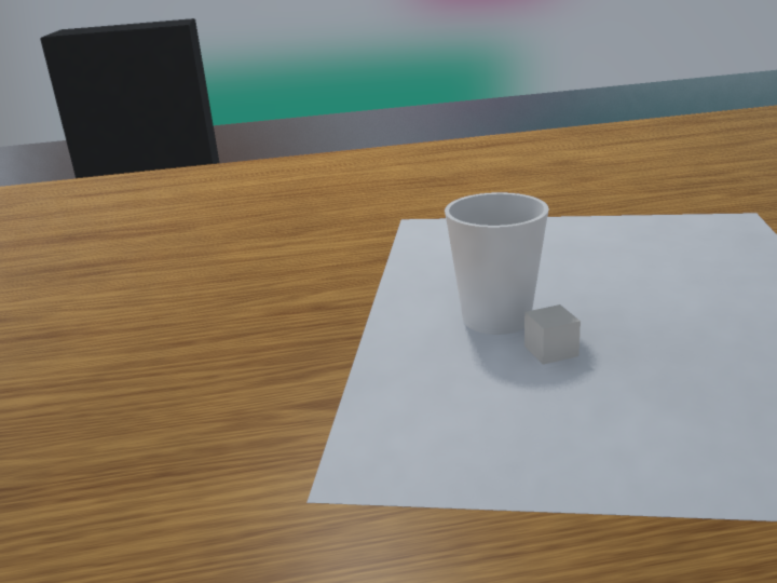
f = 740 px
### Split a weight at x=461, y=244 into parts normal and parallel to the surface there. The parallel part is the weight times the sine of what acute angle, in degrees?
83 deg

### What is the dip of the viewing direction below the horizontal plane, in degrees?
25 deg

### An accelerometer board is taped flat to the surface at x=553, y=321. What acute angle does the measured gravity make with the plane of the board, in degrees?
89 deg

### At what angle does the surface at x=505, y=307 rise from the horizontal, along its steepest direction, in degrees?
83 deg

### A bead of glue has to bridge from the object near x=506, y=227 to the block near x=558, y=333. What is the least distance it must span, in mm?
17 millimeters

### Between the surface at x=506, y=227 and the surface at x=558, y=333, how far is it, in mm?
78 millimeters

